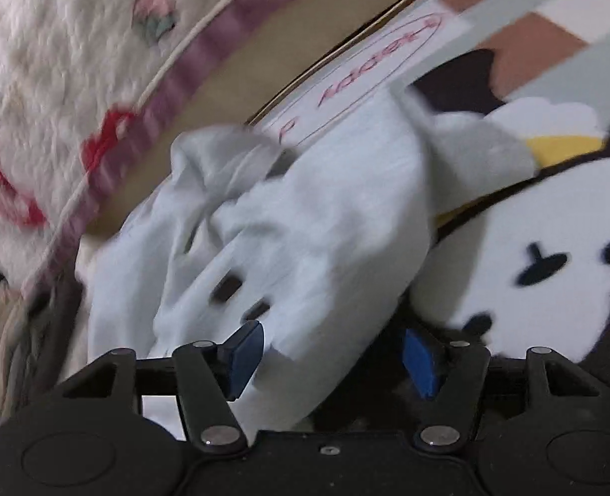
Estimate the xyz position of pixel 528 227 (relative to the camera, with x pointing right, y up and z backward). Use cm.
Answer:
(9.3, 0.9, -13.6)

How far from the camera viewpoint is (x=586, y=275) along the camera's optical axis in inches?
4.26

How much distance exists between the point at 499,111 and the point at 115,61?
0.461m

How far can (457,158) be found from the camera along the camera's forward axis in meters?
0.133

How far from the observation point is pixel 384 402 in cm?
14.4

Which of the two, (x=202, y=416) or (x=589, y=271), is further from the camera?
(x=589, y=271)

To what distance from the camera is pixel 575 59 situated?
5.83 inches

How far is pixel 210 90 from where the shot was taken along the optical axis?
447mm

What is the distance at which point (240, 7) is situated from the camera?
14.07 inches

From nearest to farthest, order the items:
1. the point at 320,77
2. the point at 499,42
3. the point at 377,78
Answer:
the point at 499,42 → the point at 377,78 → the point at 320,77

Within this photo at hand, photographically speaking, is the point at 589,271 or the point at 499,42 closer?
the point at 589,271

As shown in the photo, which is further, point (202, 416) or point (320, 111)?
point (320, 111)

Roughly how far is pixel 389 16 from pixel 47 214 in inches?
24.80

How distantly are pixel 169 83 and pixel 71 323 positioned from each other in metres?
0.403

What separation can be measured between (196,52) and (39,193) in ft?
1.272

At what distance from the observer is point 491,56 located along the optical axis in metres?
0.201

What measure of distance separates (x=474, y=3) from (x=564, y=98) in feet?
0.551

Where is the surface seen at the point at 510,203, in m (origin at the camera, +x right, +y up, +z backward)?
(0.091, 0.020, -0.147)

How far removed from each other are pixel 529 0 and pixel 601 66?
4.40 inches

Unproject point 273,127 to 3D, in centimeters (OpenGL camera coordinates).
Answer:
(-3.7, 13.5, -40.5)

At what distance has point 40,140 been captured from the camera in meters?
0.488

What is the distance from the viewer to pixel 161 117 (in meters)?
0.473

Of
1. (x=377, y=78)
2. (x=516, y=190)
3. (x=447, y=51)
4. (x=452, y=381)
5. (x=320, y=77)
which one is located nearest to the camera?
(x=452, y=381)
